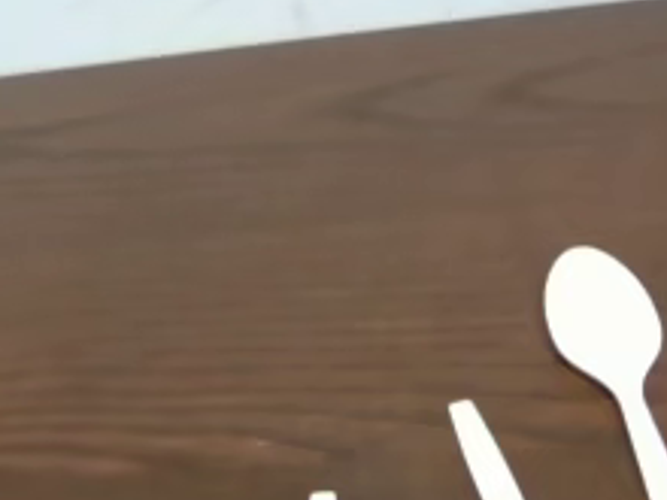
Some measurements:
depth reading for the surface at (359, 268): 16.1 in
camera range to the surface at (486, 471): 12.3 in
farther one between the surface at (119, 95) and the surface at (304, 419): The surface at (119, 95)
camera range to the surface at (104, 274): 16.8 in
